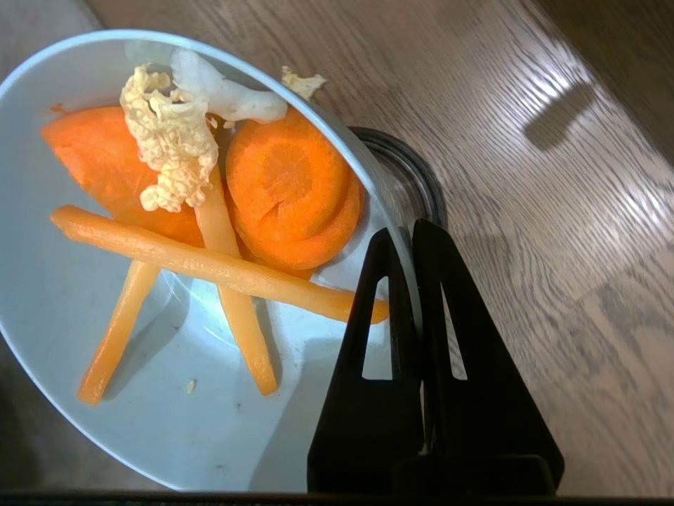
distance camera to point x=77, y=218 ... 11.5 cm
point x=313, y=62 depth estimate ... 56.1 cm
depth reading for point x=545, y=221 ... 48.3 cm
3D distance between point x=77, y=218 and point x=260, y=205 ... 4.4 cm
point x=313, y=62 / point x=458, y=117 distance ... 19.5 cm
